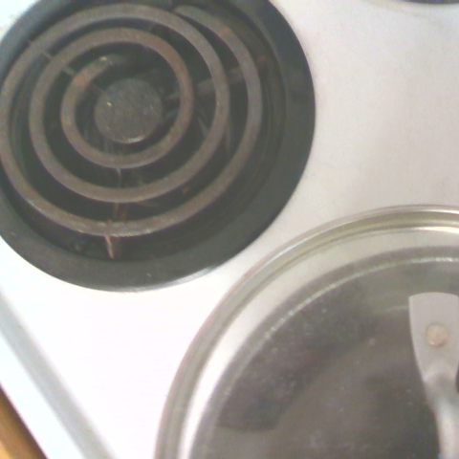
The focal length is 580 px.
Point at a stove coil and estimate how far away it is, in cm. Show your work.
Position in the image: (125, 106)
Endpoints: (22, 199), (237, 35)
Size in pixels = sqrt((237 - 22)^2 + (199 - 35)^2) = 270 px
True size: about 13.5 cm
Distance from the camera = focal length * true size / size in pixels = 580 * 13.5 / 270 = 29.0 cm
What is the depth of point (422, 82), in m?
0.30
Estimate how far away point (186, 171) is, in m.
0.28
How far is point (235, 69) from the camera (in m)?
0.30
